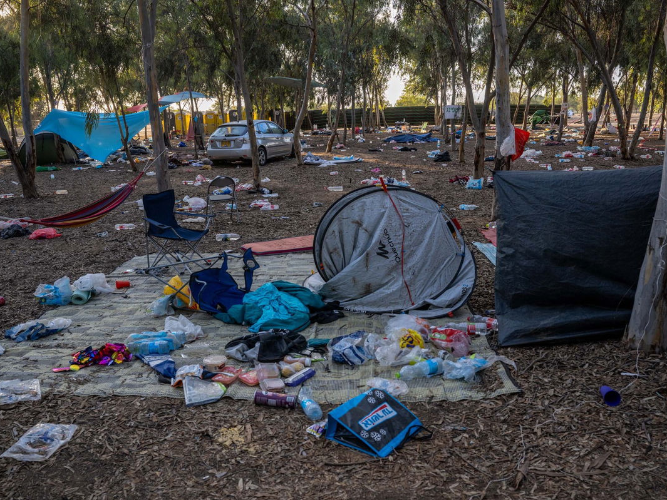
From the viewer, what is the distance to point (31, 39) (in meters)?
16.0

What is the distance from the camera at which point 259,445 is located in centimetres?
278

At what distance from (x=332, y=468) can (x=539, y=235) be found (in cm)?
236

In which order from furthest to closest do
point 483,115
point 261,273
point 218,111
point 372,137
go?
point 218,111 → point 372,137 → point 483,115 → point 261,273

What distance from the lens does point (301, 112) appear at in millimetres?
12823

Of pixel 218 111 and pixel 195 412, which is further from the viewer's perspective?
pixel 218 111

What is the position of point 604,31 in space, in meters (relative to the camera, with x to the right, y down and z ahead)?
(8.17, -6.60, 15.02)

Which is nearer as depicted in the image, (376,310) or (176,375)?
(176,375)

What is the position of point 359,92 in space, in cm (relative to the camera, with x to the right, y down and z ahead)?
(140, -857, 2744)

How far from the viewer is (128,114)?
18.8 meters

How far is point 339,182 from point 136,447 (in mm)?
9233

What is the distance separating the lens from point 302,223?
26.4 feet

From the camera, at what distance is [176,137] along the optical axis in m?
32.4

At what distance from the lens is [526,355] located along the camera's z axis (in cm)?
356

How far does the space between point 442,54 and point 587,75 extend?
7.38 m

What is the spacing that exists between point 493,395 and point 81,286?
4062mm

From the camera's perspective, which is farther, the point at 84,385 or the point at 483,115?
the point at 483,115

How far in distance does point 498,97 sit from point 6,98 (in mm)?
18354

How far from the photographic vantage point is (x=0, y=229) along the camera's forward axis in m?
8.08

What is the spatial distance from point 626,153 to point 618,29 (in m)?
3.34

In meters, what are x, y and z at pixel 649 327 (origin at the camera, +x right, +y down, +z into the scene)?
(2.06, 0.51, 3.23)

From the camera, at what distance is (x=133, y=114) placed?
60.6 ft

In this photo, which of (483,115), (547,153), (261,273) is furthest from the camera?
(547,153)
